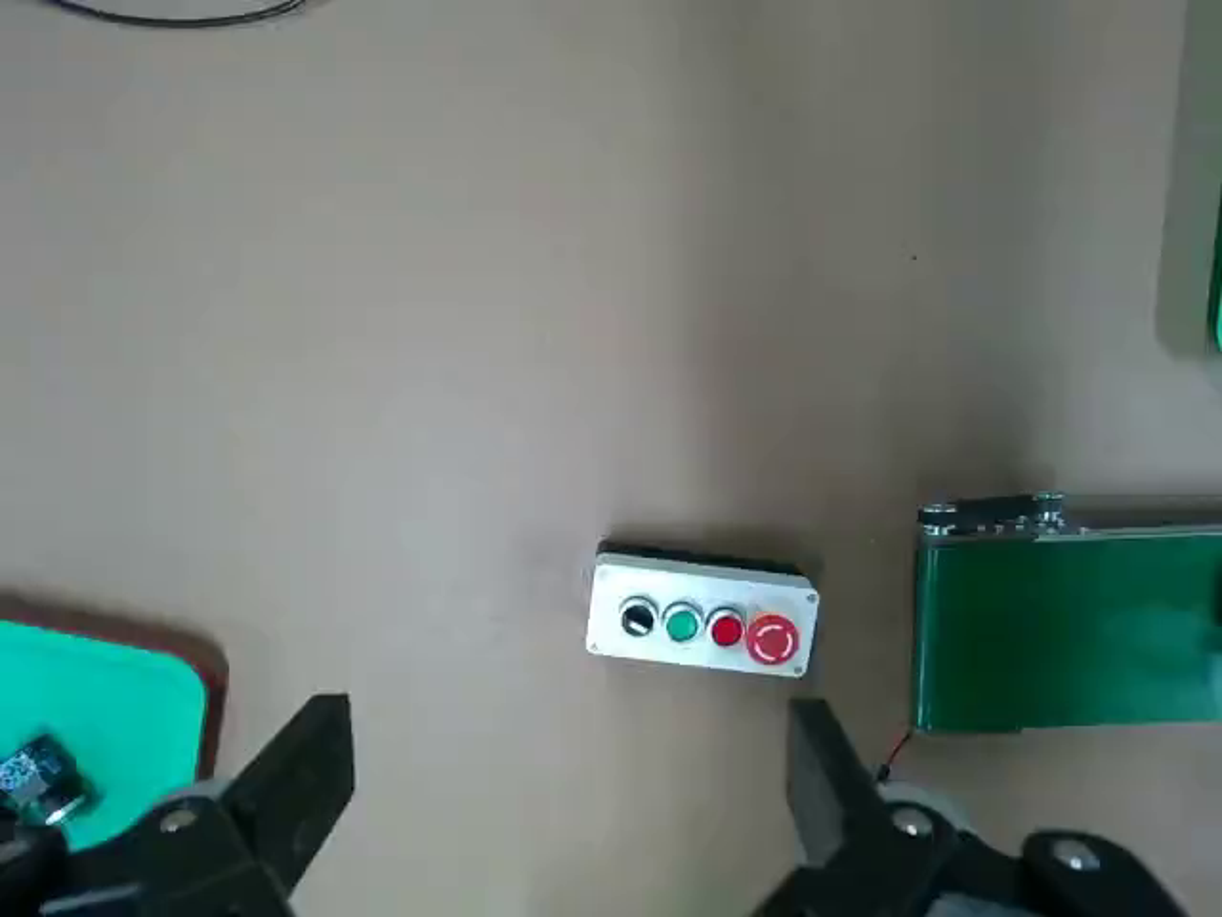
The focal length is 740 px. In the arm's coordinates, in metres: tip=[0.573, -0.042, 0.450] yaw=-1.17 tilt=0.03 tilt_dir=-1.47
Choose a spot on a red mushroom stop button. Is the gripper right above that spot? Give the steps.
Red mushroom stop button: at (770, 635)
Spot straight below the gripper: (597, 456)
Error right in the image ≈ 0.126 m
Error up in the image ≈ -0.123 m
Image right, in the arm's axes = (cos(yaw), sin(yaw)) = (cos(-1.17), sin(-1.17)) = (0.390, -0.921)
Image up, in the arm's axes = (-sin(yaw), cos(yaw)) = (0.921, 0.390)
Move = error right * image right + error up * image up = 0.126 * (0.390, -0.921) + (-0.123) * (0.921, 0.390) = (-0.064, -0.164) m
New position = tip + move = (0.573, -0.042) + (-0.064, -0.164) = (0.509, -0.206) m
Distance to move = sqrt((-0.064)^2 + (-0.164)^2) = 0.176 m
Lined up (within 0.02 m)? 0.176 >= 0.02, so no
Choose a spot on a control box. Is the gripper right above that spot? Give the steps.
Control box: at (663, 606)
Spot straight below the gripper: (597, 456)
Error right in the image ≈ 0.049 m
Error up in the image ≈ -0.105 m
Image right, in the arm's axes = (cos(yaw), sin(yaw)) = (cos(-1.17), sin(-1.17)) = (0.390, -0.921)
Image up, in the arm's axes = (-sin(yaw), cos(yaw)) = (0.921, 0.390)
Move = error right * image right + error up * image up = 0.049 * (0.390, -0.921) + (-0.105) * (0.921, 0.390) = (-0.078, -0.086) m
New position = tip + move = (0.573, -0.042) + (-0.078, -0.086) = (0.495, -0.128) m
Distance to move = sqrt((-0.078)^2 + (-0.086)^2) = 0.116 m
Lined up (within 0.02 m)? 0.116 >= 0.02, so no
